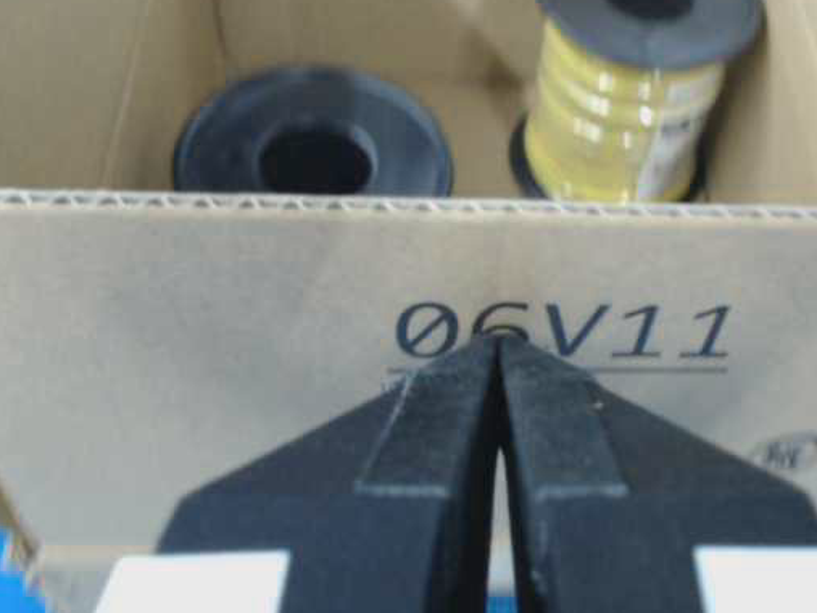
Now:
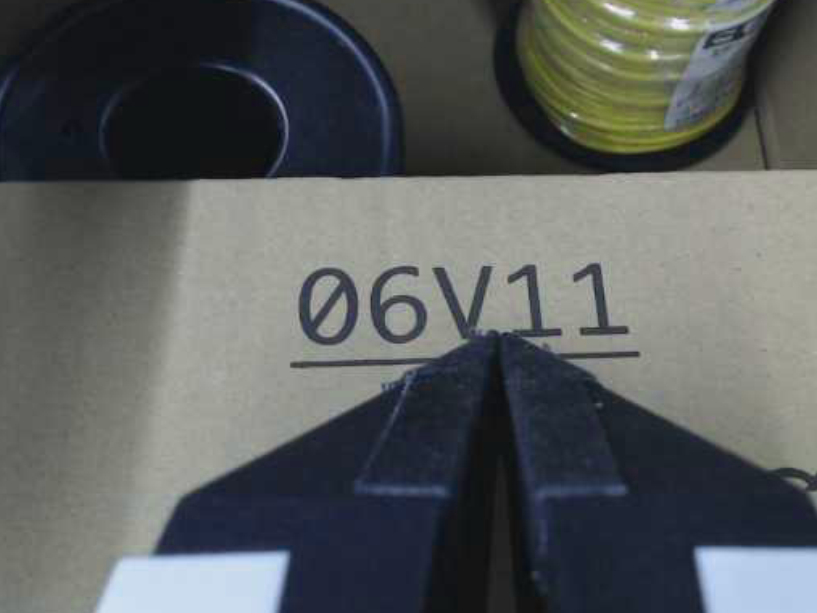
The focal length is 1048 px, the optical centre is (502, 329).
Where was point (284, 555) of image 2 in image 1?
on the gripper
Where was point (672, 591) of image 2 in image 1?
on the gripper
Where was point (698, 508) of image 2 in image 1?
on the gripper
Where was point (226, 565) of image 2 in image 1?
on the gripper
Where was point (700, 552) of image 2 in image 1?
on the gripper
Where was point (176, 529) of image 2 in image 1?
on the gripper
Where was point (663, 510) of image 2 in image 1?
on the gripper
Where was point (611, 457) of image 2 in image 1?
on the gripper
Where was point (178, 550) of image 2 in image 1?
on the gripper
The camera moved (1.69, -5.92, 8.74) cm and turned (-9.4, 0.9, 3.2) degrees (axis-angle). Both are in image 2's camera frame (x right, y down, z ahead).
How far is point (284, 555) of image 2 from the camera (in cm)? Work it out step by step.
Match in image 1: it moves with the camera, so can't triangulate
Depth ≈ 8.5 cm
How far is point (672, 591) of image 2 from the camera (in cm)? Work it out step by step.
Match in image 1: it moves with the camera, so can't triangulate
Depth ≈ 8.0 cm
